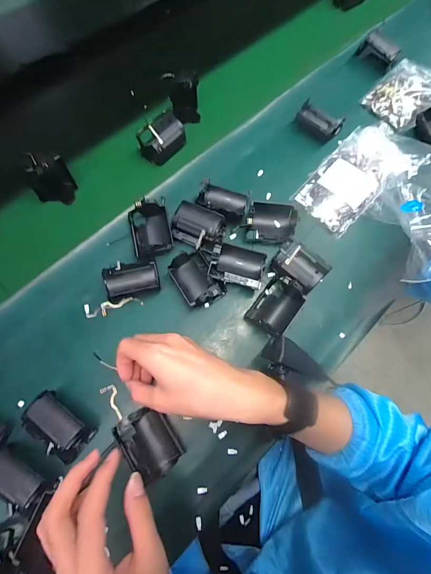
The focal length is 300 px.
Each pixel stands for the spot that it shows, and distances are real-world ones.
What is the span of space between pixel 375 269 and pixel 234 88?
51.0 cm

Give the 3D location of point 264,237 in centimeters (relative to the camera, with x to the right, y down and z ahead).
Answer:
(7.1, -7.2, 44.1)

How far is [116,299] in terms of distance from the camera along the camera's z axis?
40.1 cm

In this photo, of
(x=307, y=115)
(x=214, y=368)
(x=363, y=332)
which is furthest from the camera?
(x=307, y=115)

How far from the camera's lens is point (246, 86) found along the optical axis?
667 millimetres

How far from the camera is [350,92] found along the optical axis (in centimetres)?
52.7

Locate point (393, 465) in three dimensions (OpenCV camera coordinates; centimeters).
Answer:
(17.9, 17.9, 30.2)

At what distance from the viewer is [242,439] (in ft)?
1.178

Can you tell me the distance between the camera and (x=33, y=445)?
1.067 ft

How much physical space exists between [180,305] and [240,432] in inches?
6.78

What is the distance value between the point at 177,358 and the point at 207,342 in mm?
107

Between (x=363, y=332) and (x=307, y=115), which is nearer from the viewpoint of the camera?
(x=363, y=332)

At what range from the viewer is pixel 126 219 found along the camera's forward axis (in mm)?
429

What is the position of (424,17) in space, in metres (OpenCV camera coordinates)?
(0.422, -0.543, 0.608)

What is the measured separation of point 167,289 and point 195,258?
0.186ft

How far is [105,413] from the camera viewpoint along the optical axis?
14.14 inches

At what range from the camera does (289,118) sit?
19.41 inches

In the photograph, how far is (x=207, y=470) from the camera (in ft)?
1.154

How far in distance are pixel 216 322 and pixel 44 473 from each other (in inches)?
9.72

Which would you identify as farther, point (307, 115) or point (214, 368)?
point (307, 115)

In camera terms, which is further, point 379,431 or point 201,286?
point 201,286

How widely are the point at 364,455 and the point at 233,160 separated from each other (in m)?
0.430

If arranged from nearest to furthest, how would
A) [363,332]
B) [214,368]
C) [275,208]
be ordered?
[214,368], [363,332], [275,208]
